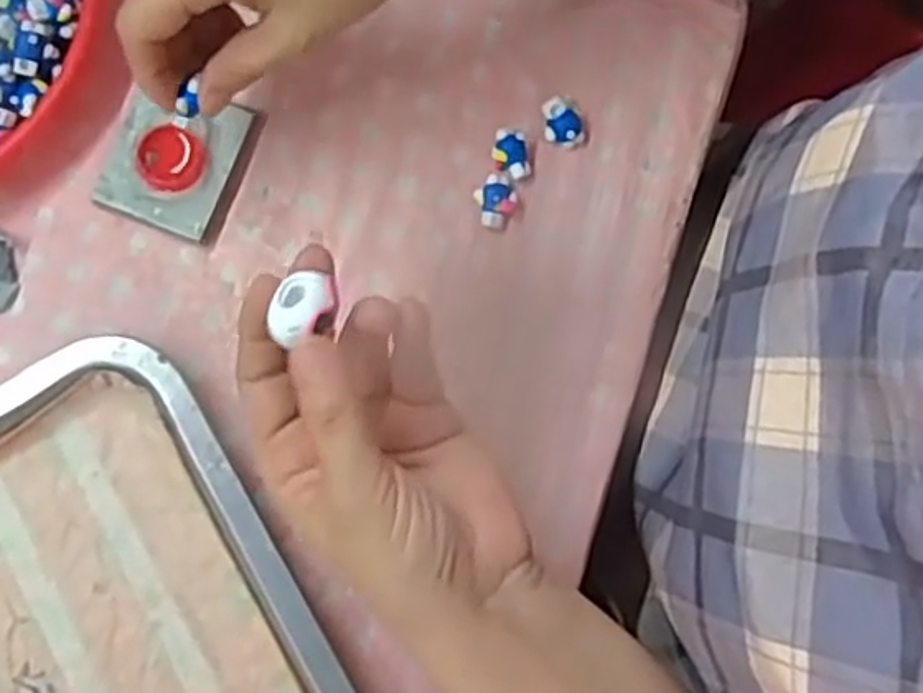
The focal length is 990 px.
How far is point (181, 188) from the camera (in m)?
0.413
